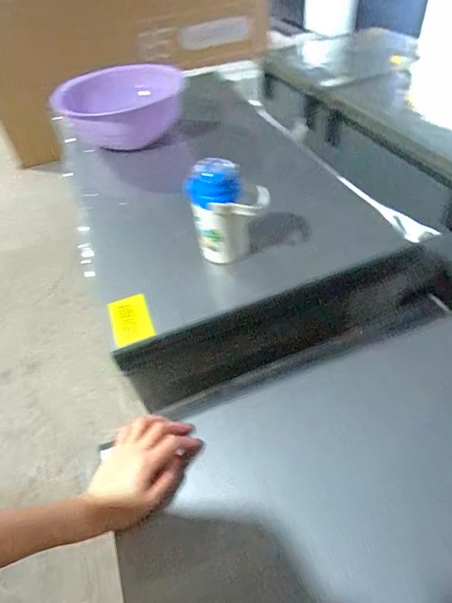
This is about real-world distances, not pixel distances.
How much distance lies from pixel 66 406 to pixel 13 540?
1.30 metres

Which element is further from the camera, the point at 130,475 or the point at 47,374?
the point at 47,374

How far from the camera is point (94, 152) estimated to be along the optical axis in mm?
1087

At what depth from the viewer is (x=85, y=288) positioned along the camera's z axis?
1802 millimetres

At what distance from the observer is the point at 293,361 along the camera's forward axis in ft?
1.82

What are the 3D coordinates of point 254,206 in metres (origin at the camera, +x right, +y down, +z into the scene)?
(0.046, -0.153, 0.614)

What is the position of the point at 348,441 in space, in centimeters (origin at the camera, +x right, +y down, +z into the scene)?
(18.5, 21.1, 57.3)

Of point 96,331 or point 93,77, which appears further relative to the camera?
point 96,331

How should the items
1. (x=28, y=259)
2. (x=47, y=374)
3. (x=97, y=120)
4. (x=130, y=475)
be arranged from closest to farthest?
1. (x=130, y=475)
2. (x=97, y=120)
3. (x=47, y=374)
4. (x=28, y=259)

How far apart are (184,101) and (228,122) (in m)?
0.15

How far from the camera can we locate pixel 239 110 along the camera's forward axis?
1107mm

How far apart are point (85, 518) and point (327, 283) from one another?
48.6cm

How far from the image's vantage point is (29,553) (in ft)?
1.23

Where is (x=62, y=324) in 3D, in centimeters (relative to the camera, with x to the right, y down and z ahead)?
(-74.3, 10.3, 172.7)

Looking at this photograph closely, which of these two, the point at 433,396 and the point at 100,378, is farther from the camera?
the point at 100,378

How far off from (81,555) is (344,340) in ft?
1.58

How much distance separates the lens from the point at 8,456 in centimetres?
152.4

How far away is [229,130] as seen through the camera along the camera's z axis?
3.689 feet

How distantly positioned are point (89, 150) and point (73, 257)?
0.94m

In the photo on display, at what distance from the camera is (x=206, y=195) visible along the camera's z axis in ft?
2.01

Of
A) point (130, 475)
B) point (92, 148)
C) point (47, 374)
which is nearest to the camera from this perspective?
point (130, 475)

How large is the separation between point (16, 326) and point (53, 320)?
0.665ft

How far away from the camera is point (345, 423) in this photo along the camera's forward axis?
0.57 meters
